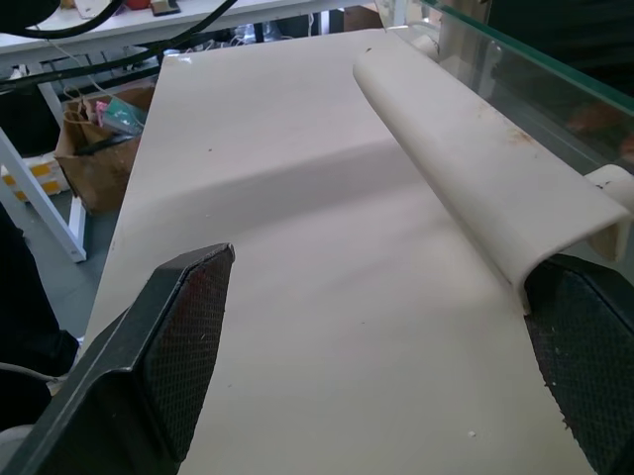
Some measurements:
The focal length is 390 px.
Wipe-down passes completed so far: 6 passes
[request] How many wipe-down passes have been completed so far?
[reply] 6 passes have been completed so far.
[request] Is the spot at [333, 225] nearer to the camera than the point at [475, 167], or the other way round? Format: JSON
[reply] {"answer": "point at [475, 167]"}
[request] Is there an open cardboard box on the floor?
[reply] Yes, there is.
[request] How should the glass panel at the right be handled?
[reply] Touch it gently and avoid knocking its edge, since glass can chip or break.
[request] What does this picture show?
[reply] Two black gripper fingers are over a pale tabletop, with a curved off-white piece by a glass panel on the right and a cluttered workspace behind.
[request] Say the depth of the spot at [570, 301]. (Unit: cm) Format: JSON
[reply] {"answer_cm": 7.4}
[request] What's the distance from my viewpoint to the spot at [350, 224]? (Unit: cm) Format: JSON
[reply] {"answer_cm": 29.9}
